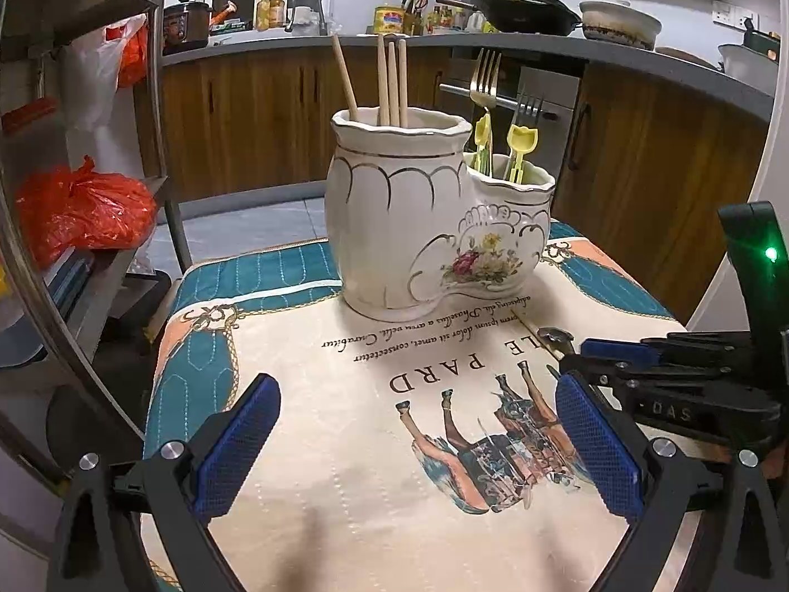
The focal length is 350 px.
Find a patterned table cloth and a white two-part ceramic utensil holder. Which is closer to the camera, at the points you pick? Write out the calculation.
Patterned table cloth: pixel (420, 520), depth ~ 13.0 cm
White two-part ceramic utensil holder: pixel (420, 217), depth ~ 18.6 cm
Depths: 13.0 < 18.6
Closer: patterned table cloth
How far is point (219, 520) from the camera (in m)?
0.11
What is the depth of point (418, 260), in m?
0.20
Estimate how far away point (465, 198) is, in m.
0.20
